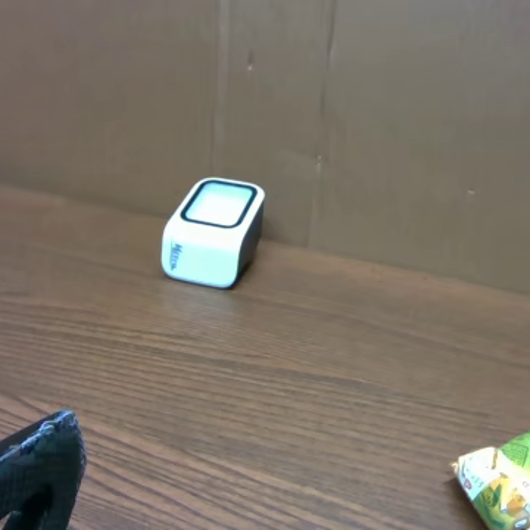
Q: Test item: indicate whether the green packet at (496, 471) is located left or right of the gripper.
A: Right.
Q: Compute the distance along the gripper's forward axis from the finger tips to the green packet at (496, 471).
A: 5.3 in.
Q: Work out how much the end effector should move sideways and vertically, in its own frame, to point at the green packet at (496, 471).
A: 4.3 in to the right, 6.3 in down.
